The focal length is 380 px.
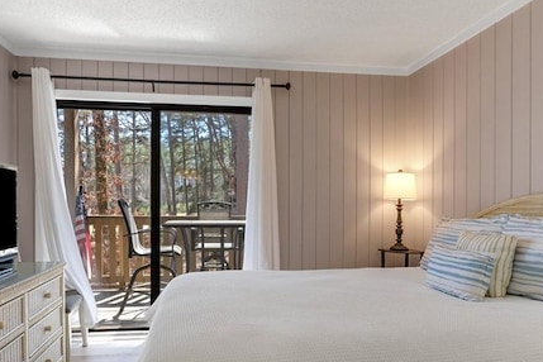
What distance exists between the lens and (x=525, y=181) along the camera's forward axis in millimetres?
2580

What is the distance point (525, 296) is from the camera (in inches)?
76.5

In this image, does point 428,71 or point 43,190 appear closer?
point 43,190

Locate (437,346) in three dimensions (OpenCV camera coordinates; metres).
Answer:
(0.54, 0.54, 1.27)

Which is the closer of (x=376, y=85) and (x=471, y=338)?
(x=471, y=338)

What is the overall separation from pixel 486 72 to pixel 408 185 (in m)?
1.05

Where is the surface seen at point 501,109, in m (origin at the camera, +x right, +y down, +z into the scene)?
(1.54, -0.47, 2.79)

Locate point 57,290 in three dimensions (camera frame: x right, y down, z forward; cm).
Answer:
(-144, 73, 239)

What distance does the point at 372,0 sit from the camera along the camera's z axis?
103 inches

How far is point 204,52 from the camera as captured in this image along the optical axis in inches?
132

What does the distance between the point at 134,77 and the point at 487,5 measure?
2701 mm

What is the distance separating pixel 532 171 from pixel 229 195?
2326 mm

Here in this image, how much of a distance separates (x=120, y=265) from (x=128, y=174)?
911 millimetres

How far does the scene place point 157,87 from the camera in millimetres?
3370

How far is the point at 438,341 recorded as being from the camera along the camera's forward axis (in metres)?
1.30

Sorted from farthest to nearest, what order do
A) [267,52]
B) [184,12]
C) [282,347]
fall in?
1. [267,52]
2. [184,12]
3. [282,347]

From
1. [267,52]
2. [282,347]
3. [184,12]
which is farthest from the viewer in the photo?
[267,52]

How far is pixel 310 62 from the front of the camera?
12.1ft

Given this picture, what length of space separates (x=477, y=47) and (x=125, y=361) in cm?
348

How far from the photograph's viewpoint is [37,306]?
6.72 ft

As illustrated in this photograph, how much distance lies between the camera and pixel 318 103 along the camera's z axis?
373 centimetres

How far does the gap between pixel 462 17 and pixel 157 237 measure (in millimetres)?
2983

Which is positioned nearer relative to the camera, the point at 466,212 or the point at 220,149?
the point at 466,212
